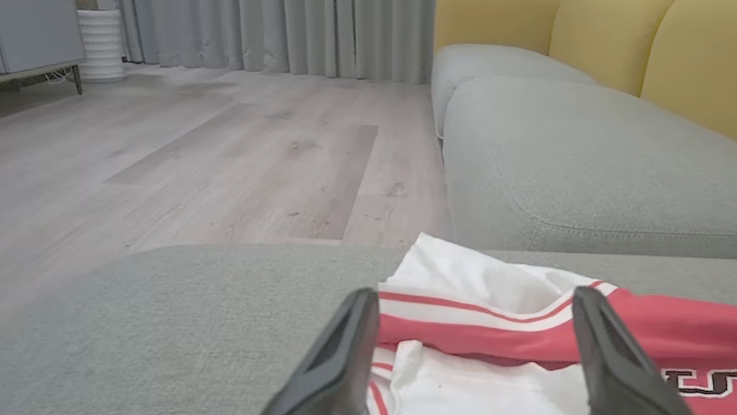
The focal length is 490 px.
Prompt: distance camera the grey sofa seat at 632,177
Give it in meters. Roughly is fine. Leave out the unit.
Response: 0.58

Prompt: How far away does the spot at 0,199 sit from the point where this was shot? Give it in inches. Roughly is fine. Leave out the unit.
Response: 58

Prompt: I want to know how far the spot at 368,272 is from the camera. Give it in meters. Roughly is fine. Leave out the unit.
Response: 0.35

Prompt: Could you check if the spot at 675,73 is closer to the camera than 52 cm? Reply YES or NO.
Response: NO

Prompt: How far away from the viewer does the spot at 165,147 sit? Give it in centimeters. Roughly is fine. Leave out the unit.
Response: 191

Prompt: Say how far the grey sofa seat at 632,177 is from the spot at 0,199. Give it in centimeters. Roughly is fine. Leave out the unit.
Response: 156

